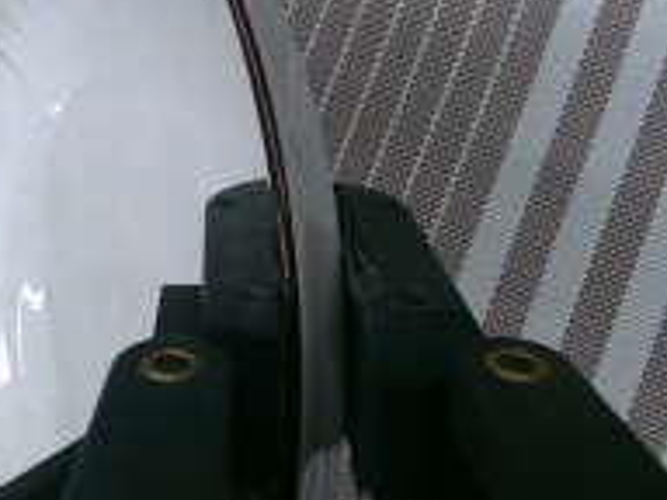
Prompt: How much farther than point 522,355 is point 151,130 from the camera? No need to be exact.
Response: 9 cm

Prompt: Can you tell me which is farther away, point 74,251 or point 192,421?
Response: Point 74,251

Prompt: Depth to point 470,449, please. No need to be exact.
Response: 7 cm

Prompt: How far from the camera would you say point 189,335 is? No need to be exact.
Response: 8 cm

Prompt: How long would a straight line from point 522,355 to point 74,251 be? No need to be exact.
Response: 14 cm

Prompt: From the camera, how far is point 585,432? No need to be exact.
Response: 7 cm

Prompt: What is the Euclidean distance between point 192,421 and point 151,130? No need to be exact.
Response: 11 cm

